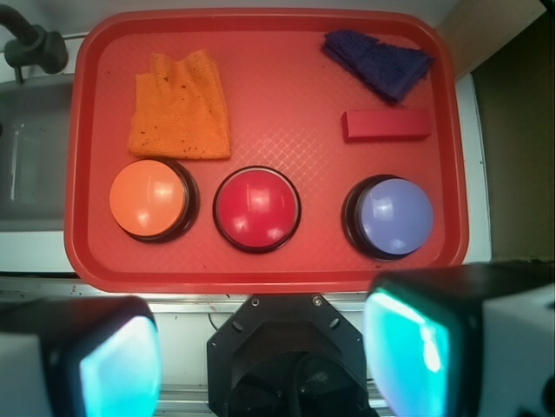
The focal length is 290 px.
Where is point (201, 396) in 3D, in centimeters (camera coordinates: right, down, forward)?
(-6.5, 19.2, 29.0)

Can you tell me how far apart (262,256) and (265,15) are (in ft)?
0.86

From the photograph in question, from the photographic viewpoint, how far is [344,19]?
306 mm

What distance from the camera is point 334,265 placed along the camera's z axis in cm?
29.6

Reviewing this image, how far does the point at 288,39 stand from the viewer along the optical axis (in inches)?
12.40

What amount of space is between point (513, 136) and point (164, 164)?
0.36 metres

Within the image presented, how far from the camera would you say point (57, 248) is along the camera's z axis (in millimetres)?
298

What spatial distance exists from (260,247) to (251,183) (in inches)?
2.38

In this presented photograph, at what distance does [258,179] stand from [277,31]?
182 millimetres

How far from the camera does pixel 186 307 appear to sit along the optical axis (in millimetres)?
294

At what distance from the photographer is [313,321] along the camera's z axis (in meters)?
0.27

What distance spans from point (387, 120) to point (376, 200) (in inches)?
3.68

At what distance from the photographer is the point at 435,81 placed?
1.018 feet

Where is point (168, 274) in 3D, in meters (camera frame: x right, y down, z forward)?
(-0.099, 0.063, 0.293)

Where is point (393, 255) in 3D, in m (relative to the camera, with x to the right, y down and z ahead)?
(0.127, 0.042, 0.276)

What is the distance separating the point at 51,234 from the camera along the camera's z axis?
299 mm

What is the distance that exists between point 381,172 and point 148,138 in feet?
0.81

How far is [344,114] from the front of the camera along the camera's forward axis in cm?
30.0
